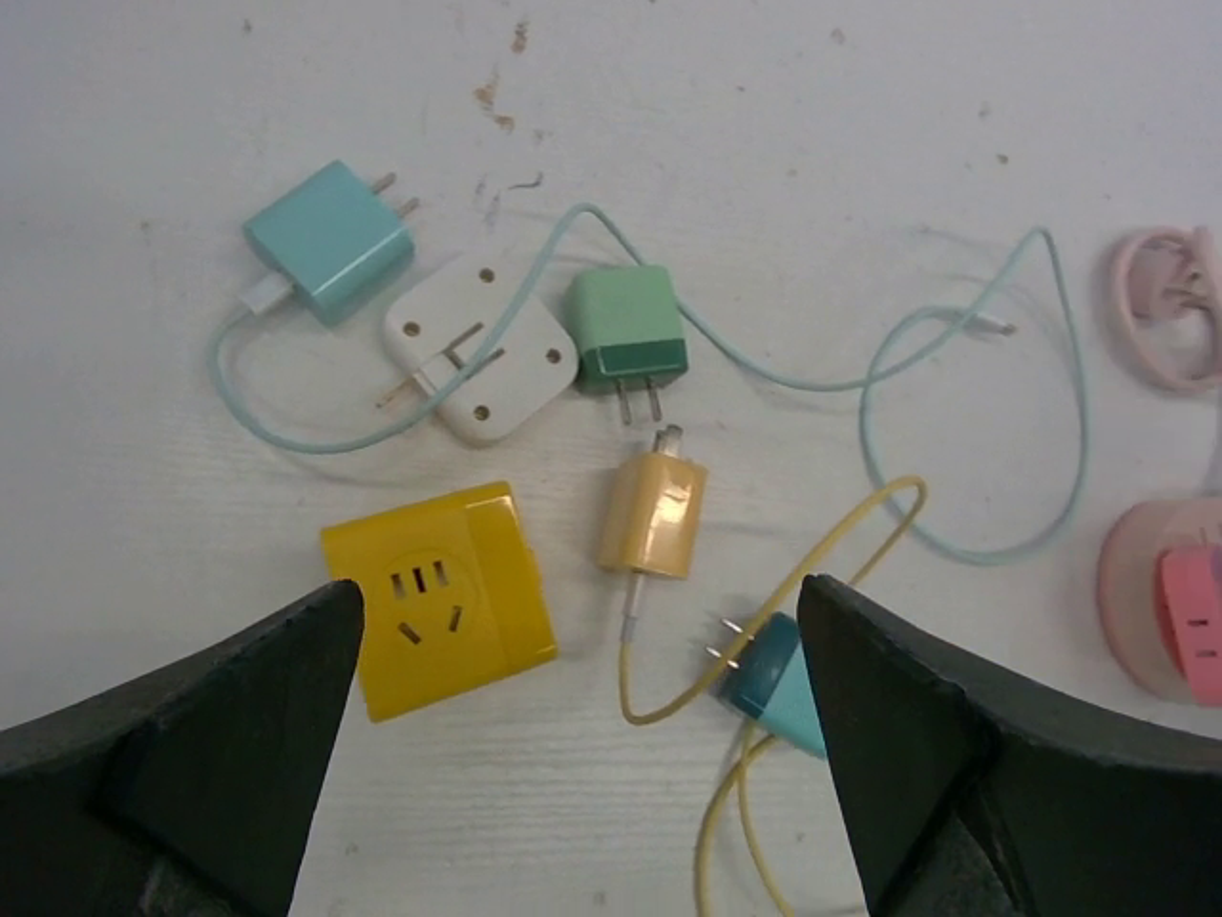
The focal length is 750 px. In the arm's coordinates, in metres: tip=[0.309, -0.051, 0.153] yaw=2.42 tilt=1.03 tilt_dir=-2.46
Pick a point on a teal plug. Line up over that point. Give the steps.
Teal plug: pixel (333, 243)
Spot straight below the gripper: (520, 587)
Gap right in the image ≈ -0.064 m
Gap up in the image ≈ 0.118 m
Image right, in the arm's axes = (cos(yaw), sin(yaw)) = (cos(2.42), sin(2.42)) = (-0.751, 0.661)
Image up, in the arm's axes = (-sin(yaw), cos(yaw)) = (-0.661, -0.751)
Move = gap right · image right + gap up · image up = -0.064 · (-0.751, 0.661) + 0.118 · (-0.661, -0.751) = (-0.030, -0.131) m
Target = tip + move = (0.309, -0.051) + (-0.030, -0.131) = (0.279, -0.182) m
Length of the move = √((-0.030)² + (-0.131)²) = 0.134 m
Lined up already (within 0.02 m)? 0.134 ≥ 0.02, so no
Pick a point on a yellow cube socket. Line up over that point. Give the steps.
Yellow cube socket: pixel (443, 568)
Spot straight below the gripper: (520, 587)
Gap right in the image ≈ -0.023 m
Gap up in the image ≈ 0.006 m
Image right, in the arm's axes = (cos(yaw), sin(yaw)) = (cos(2.42), sin(2.42)) = (-0.751, 0.661)
Image up, in the arm's axes = (-sin(yaw), cos(yaw)) = (-0.661, -0.751)
Move = gap right · image right + gap up · image up = -0.023 · (-0.751, 0.661) + 0.006 · (-0.661, -0.751) = (0.013, -0.020) m
Target = tip + move = (0.309, -0.051) + (0.013, -0.020) = (0.322, -0.071) m
Length of the move = √(0.013² + (-0.020)²) = 0.024 m
Lined up already (within 0.02 m)? 0.024 ≥ 0.02, so no
